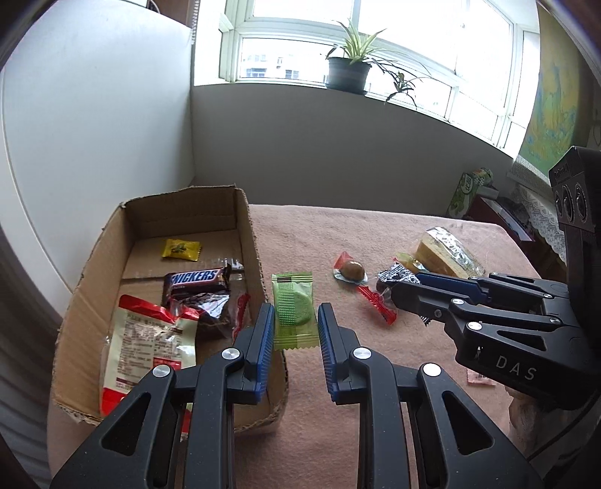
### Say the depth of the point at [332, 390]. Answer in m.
0.07

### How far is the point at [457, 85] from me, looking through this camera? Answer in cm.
109

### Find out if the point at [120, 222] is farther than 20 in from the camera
No

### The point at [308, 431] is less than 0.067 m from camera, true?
No

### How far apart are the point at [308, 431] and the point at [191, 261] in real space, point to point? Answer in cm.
21

